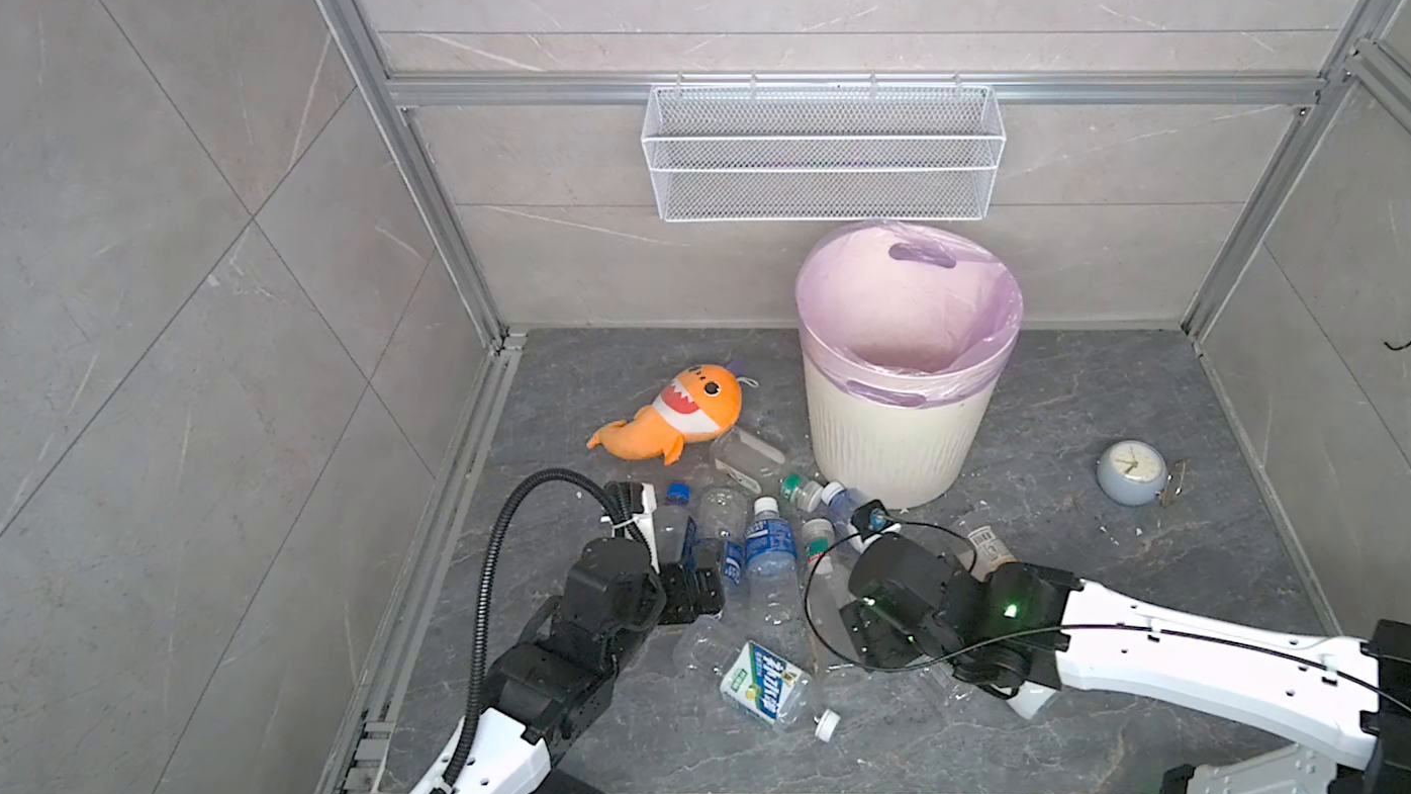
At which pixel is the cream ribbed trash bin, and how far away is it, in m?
(899, 453), 0.888 m
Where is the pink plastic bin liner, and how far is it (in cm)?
(904, 313), 101.4 cm
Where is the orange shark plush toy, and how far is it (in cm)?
(699, 402), 102.1 cm
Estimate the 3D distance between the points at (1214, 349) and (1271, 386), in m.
0.167
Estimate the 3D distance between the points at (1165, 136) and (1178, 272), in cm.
26.3
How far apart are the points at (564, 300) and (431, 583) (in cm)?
48.3
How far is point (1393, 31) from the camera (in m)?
0.861
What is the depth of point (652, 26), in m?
0.886
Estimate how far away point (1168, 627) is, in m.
0.490
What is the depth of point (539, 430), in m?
1.105
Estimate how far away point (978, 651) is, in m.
0.539
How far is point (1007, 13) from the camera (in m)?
0.871
